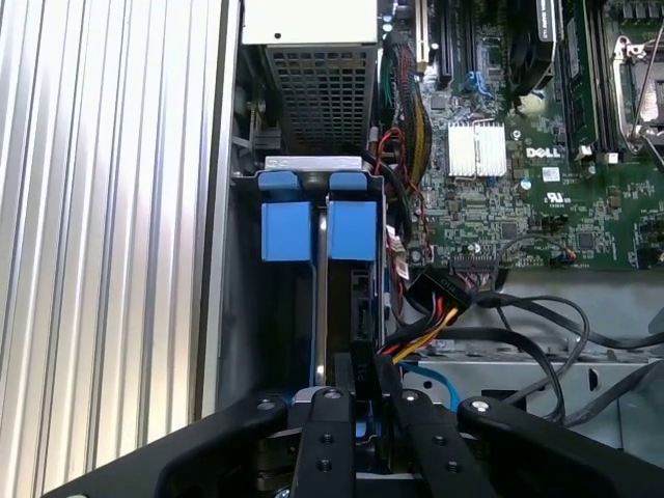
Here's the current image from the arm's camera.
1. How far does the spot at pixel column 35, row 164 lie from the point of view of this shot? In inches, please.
14.5 inches
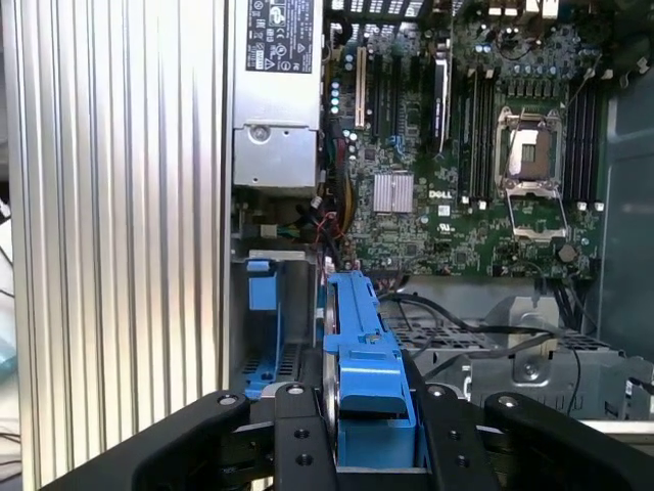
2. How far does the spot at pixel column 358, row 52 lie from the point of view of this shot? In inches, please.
17.3 inches
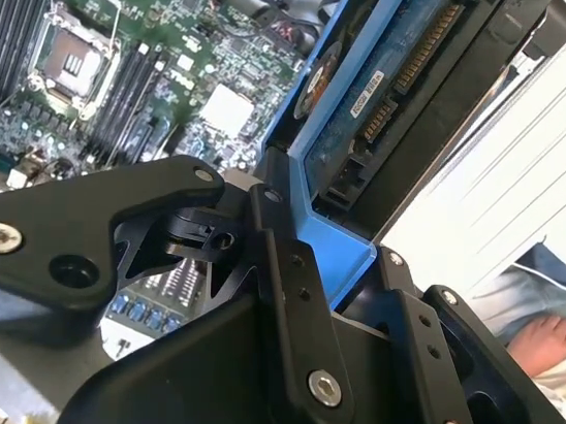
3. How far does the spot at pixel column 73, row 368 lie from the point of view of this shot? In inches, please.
2.5 inches
